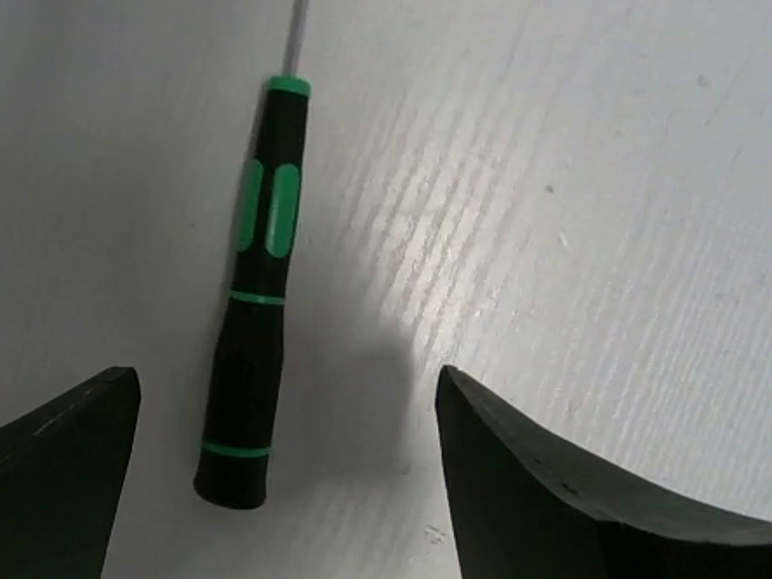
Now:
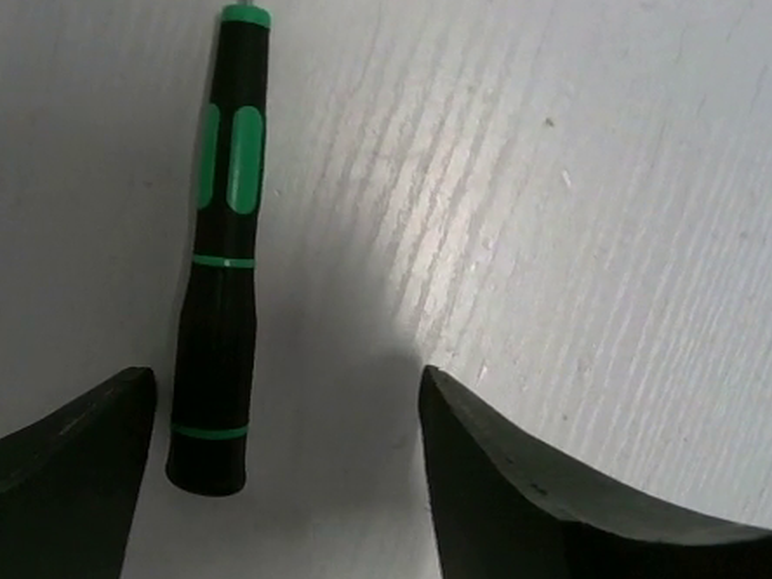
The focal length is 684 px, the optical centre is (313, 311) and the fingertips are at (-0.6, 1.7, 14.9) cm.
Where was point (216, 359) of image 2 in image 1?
[247, 384]
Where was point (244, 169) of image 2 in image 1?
[281, 218]
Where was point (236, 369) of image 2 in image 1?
[264, 395]
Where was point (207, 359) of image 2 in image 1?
[239, 384]
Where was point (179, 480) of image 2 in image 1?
[207, 494]
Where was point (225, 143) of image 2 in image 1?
[266, 195]
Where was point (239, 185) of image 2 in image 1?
[275, 231]
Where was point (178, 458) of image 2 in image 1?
[206, 473]
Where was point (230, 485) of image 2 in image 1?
[252, 500]
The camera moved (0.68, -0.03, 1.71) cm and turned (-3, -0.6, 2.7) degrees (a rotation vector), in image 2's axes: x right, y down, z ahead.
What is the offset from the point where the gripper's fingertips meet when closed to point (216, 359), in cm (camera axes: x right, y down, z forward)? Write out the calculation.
Same point in image 1: (247, 384)
Lens distortion: small
With the camera's turn undone = (247, 384) rotated by (3, 0.6, -2.7) degrees = (257, 351)
Shift in x = 257 − 216 = 41 px
Pixels from centre = 257 − 313 = -56 px
Depth = (focal length × move right − pixels from centre × move ahead) ÷ shift = (684 × 0.68 − (-56) × 1.71) ÷ 41 = (465.12 − (-95.76)) ÷ 41 = 560.88 ÷ 41 = 13.7 cm
Right of the camera = (x − centre x) × depth ÷ focal length = (216 − 313) × 13.7 ÷ 684 = -1.9 cm
Down from the camera = (y − centre y) × depth ÷ focal length = (359 − 311) × 13.7 ÷ 684 = 1.0 cm
Offset = (right, down, depth) − fingertips = (-1.9, 1.0, 13.7) − (-0.6, 1.7, 14.9) = (-1.3, -0.7, -1.2) cm
Between the fingers? maybe
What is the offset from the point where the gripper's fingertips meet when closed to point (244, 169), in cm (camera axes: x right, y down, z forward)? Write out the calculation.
Same point in image 1: (281, 218)
Lens distortion: small
With the camera's turn undone = (281, 218) rotated by (3, 0.6, -2.7) degrees = (283, 183)
Shift in x = 283 − 244 = 39 px
Pixels from centre = 283 − 313 = -30 px
Depth = (focal length × move right − pixels from centre × move ahead) ÷ shift = (684 × 0.68 − (-30) × 1.71) ÷ 39 = (465.12 − (-51.3)) ÷ 39 = 516.42 ÷ 39 = 13.2 cm
Right of the camera = (x − centre x) × depth ÷ focal length = (244 − 313) × 13.2 ÷ 684 = -1.3 cm
Down from the camera = (y − centre y) × depth ÷ focal length = (169 − 311) × 13.2 ÷ 684 = -2.7 cm
Offset = (right, down, depth) − fingertips = (-1.3, -2.7, 13.2) − (-0.6, 1.7, 14.9) = (-0.7, -4.4, -1.7) cm
Between the fingers? no
